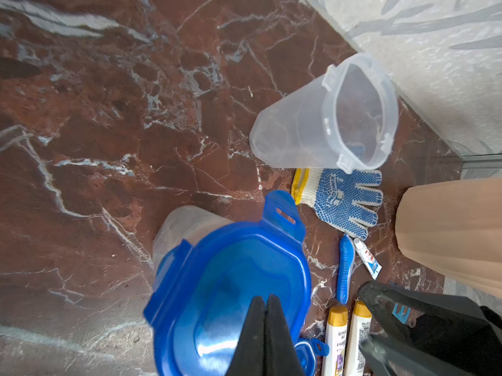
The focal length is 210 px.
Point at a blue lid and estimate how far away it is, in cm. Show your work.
Position in the image: (202, 290)
Endpoints: (152, 326), (305, 256)
Span in the image = √((305 - 152)² + (326 - 256)²) = 168 px
True span ≈ 7.8 cm
Distance = focal length × true span / span in the image = 210 × 7.8 / 168 = 9.8 cm
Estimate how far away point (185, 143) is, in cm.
22.7
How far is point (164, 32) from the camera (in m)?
0.212
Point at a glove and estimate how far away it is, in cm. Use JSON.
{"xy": [338, 193], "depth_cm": 33.8}
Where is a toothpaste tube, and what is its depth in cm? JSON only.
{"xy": [365, 255], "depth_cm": 37.7}
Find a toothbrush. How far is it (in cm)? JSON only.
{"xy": [346, 247], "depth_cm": 35.2}
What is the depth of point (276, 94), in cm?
28.4
